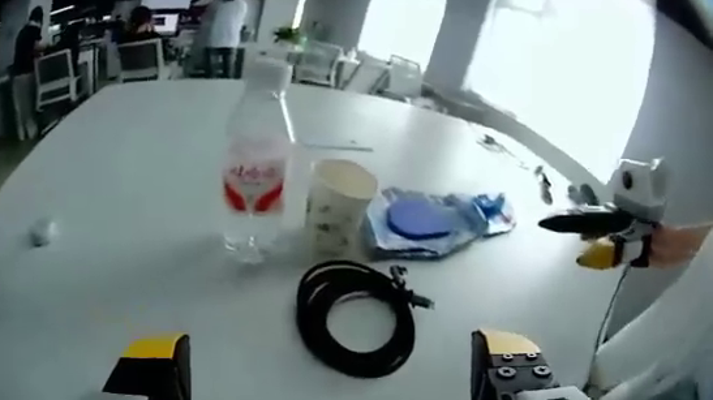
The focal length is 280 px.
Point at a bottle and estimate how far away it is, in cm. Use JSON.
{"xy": [260, 129], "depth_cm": 18.3}
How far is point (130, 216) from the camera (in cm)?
26.3
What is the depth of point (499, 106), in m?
2.093
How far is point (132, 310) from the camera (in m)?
0.181
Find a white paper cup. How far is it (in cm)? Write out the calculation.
Position in the image: (335, 179)
Endpoints: (307, 204), (364, 215)
Span in pixels = sqrt((364 - 307)**2 + (215 - 204)**2) = 58 px
True span ~ 5.4 cm
Distance from the camera = focal length * true span / span in pixels = 280 * 5.4 / 58 = 26.1 cm
